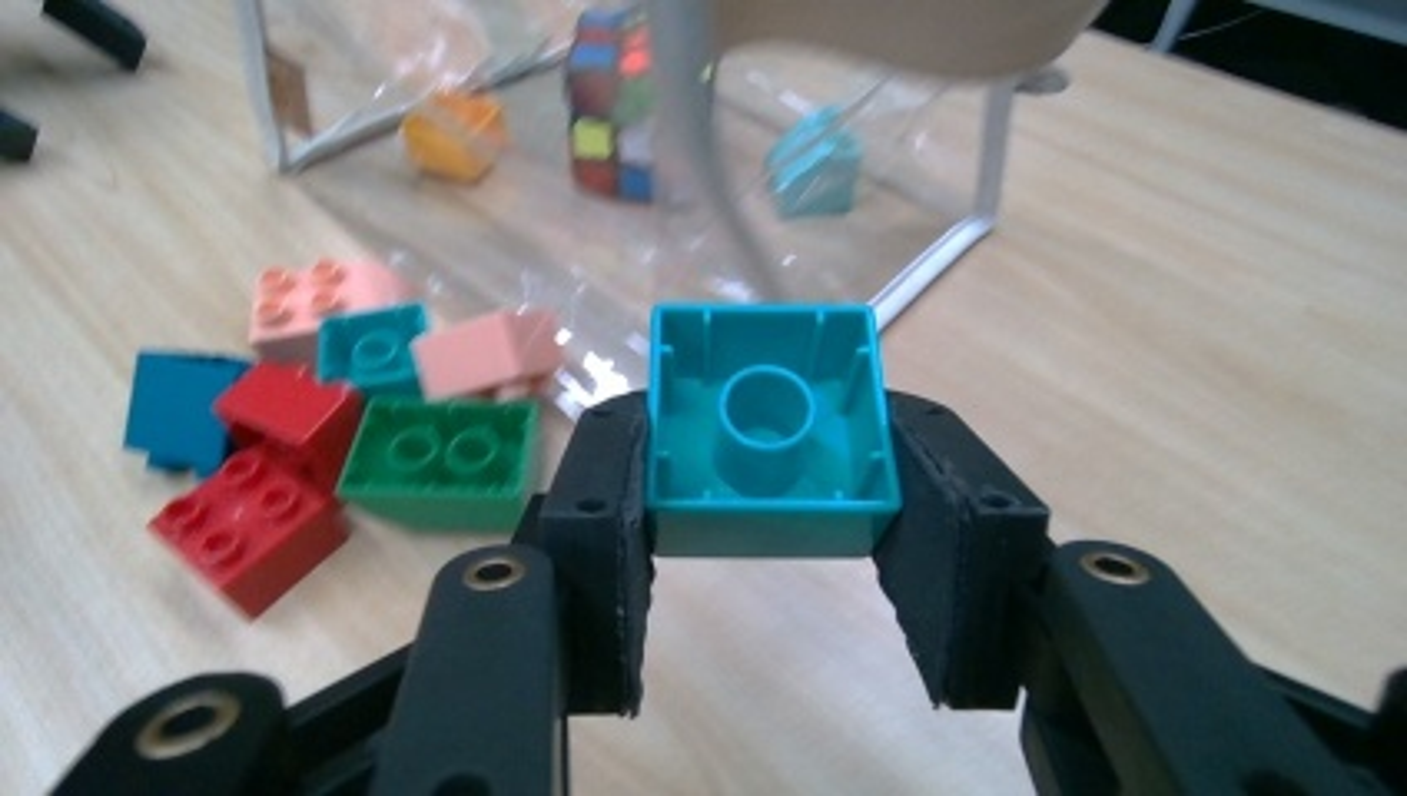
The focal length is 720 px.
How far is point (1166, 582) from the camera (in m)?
0.066
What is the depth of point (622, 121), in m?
0.278
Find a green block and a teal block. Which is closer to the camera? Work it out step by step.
Green block: at (443, 462), depth ≈ 20.0 cm
Teal block: at (768, 459), depth ≈ 9.1 cm
Comparison: 9.1 < 20.0
Answer: teal block
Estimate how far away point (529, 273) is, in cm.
27.6
